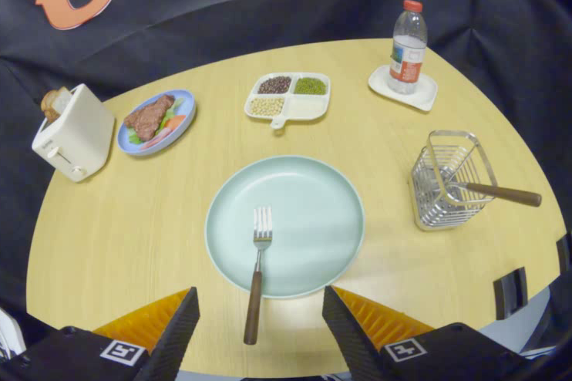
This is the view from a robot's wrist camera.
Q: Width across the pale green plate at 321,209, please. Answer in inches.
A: about 7.9 inches
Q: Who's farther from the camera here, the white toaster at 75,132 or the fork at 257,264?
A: the white toaster
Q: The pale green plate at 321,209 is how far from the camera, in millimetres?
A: about 311 millimetres
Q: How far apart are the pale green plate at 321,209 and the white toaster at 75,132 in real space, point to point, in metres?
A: about 0.476 metres
